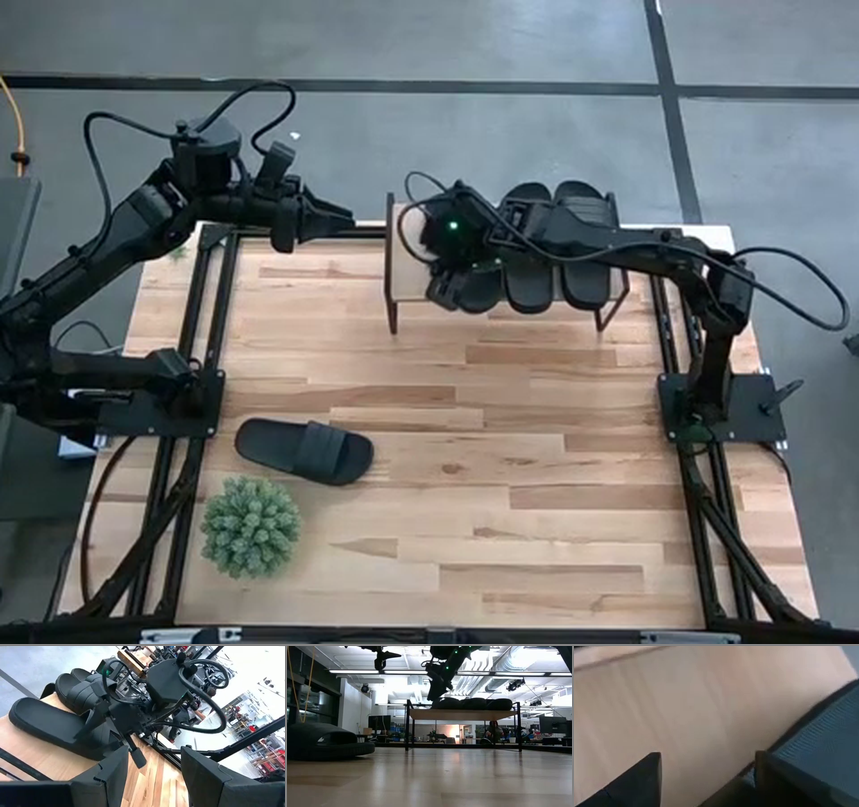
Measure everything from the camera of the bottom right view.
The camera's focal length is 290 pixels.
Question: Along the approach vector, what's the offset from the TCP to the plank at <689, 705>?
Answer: 6.0 centimetres

